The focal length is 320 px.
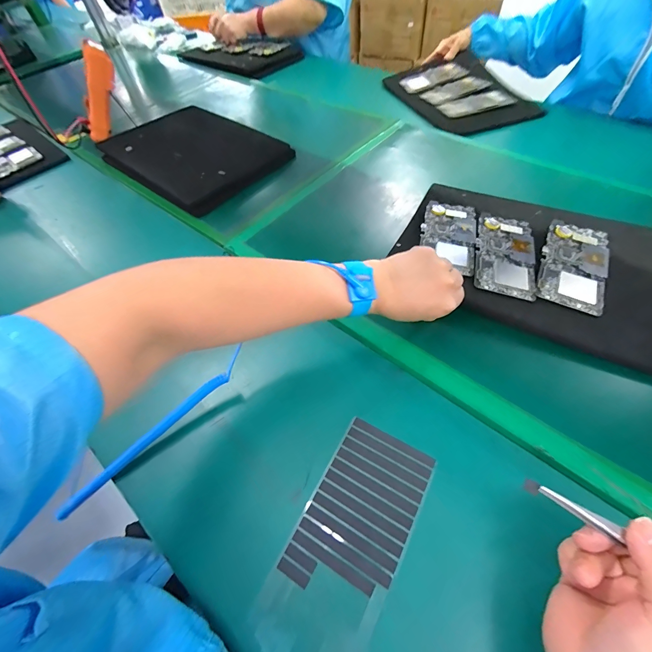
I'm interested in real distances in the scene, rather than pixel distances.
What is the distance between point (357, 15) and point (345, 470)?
66.15 inches

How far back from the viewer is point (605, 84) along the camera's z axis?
2.111ft

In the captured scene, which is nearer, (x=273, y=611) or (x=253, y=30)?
(x=273, y=611)

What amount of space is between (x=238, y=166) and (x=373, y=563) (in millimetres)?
637

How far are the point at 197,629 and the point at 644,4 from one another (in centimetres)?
106.8

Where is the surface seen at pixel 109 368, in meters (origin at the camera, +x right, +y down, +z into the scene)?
(-0.150, 0.029, 0.218)

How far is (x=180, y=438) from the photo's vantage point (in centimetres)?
35.9

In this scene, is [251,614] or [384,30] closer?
[251,614]

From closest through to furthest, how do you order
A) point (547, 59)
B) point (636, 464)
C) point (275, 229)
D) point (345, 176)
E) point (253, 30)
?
point (636, 464)
point (275, 229)
point (345, 176)
point (547, 59)
point (253, 30)

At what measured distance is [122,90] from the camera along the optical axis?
1.04 metres

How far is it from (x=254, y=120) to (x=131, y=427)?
1.03 m

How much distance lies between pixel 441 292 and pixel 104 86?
2.684 feet

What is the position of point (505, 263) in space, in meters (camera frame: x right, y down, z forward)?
(0.235, -0.081, 0.412)

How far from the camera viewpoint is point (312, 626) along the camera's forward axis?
259 mm

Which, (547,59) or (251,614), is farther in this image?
(547,59)

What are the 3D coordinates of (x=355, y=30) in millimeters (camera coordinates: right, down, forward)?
(120, -1199, 1278)

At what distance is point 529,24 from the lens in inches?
30.96

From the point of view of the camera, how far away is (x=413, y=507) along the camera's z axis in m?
0.30

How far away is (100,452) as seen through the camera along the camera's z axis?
13.60 inches

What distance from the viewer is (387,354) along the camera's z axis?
1.234ft

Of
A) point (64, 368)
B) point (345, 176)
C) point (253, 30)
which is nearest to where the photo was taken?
point (64, 368)

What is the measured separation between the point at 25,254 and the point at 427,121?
3.026ft

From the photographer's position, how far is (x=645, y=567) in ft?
0.64
